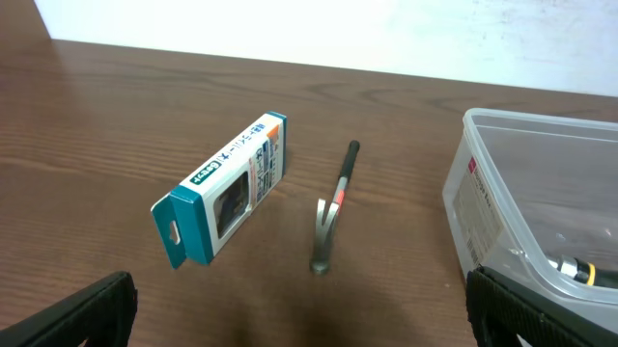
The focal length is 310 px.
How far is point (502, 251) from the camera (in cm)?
20.3
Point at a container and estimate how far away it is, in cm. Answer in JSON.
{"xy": [531, 191], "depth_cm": 33.3}
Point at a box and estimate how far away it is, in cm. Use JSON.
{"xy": [200, 213], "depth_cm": 22.4}
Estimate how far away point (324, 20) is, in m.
0.541
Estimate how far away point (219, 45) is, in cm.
59.2
